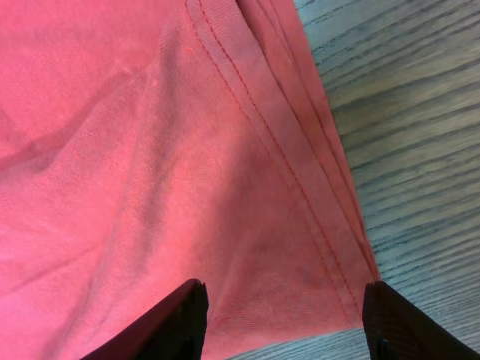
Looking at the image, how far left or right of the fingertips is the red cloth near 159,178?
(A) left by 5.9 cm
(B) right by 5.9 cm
(A) left by 5.9 cm

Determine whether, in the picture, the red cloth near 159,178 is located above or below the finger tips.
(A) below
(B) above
(B) above

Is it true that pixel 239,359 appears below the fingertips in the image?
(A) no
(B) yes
(B) yes

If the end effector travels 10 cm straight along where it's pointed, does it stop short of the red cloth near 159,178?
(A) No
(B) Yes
(A) No

